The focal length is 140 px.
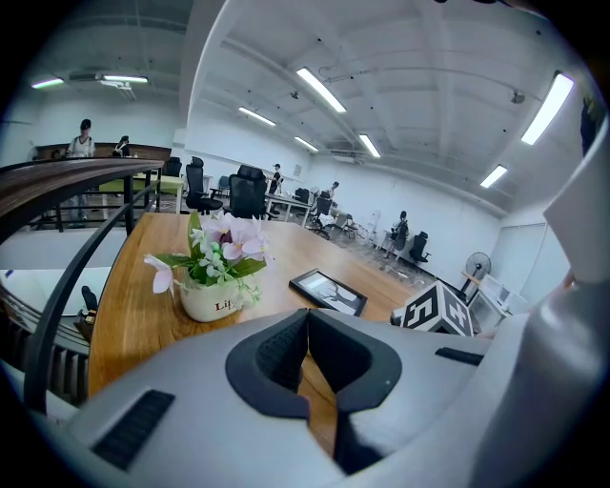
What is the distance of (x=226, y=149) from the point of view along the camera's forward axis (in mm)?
4110

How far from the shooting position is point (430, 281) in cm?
332.0

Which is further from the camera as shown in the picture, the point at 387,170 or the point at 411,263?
the point at 387,170

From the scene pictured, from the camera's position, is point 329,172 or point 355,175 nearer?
point 355,175

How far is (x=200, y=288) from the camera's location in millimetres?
185

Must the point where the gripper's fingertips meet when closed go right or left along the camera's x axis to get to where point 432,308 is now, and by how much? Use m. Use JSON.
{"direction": "right", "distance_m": 0.131}

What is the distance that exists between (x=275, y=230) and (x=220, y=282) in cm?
68.6

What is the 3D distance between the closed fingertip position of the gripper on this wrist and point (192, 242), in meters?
0.20

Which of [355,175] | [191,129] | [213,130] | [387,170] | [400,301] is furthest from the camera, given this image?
[355,175]

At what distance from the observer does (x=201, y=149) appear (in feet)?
11.73

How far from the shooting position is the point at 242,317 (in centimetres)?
24.5

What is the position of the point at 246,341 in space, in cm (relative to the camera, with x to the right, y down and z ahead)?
(-2.9, 4.9, 5.9)

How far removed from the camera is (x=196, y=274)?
0.17 m

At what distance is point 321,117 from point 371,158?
8.101 ft

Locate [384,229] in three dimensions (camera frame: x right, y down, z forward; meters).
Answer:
(2.853, -0.439, 4.764)

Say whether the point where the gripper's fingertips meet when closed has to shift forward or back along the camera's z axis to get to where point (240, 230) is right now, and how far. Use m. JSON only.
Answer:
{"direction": "forward", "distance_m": 0.081}

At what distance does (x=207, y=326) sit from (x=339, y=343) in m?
0.24

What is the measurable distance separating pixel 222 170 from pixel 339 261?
5461mm

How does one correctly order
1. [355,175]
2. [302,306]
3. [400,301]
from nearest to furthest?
1. [302,306]
2. [400,301]
3. [355,175]

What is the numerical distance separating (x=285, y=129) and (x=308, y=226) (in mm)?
4053

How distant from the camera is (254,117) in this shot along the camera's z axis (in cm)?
383.8

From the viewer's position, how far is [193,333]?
0.18 metres

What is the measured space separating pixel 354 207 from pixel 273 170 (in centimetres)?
362.1

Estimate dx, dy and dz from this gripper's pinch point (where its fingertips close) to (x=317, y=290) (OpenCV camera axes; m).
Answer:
(0.029, 0.087, 0.288)

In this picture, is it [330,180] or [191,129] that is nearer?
[191,129]

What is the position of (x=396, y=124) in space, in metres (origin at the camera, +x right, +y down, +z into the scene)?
(2.432, -3.142, 2.817)

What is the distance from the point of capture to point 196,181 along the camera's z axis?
197.7 centimetres
